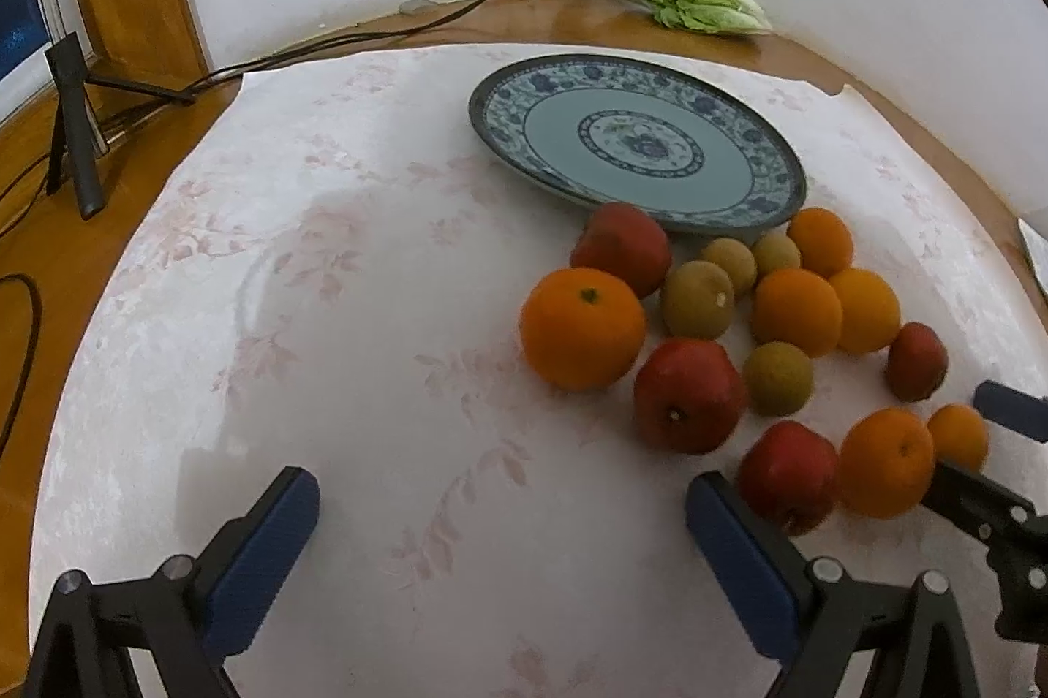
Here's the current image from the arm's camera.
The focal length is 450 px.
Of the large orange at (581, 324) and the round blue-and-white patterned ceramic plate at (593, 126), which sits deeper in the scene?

The round blue-and-white patterned ceramic plate

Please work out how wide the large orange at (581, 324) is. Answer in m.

0.033 m

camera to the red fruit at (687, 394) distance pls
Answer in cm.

10.3 cm

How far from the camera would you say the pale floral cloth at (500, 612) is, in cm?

9.7 cm

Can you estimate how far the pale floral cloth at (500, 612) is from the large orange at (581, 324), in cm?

7.6 cm

